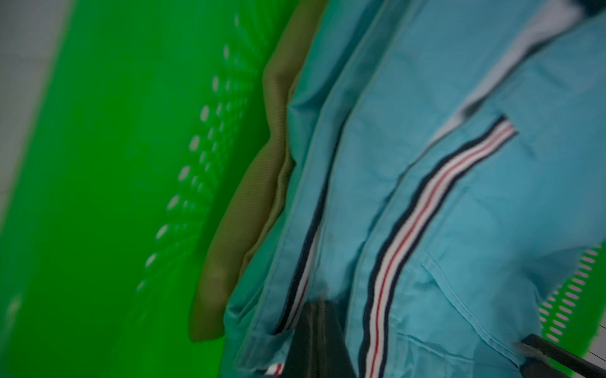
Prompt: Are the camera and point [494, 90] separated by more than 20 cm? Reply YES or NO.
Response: NO

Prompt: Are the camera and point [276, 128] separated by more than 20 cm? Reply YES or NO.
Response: NO

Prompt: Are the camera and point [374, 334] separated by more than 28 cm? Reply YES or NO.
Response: NO

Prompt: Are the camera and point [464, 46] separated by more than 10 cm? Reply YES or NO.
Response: NO

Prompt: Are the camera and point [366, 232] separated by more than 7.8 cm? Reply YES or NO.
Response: YES

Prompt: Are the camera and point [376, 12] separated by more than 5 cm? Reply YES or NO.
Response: YES

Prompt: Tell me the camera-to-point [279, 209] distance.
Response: 10 cm

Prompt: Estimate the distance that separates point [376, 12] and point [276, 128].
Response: 5 cm

